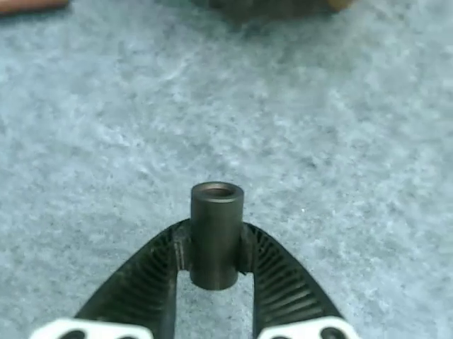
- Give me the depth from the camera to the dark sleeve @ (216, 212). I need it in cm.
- approx. 10.5 centimeters
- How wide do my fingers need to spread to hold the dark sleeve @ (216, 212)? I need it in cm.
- approx. 1.7 centimeters
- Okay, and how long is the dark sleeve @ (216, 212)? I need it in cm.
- approx. 3.8 centimeters
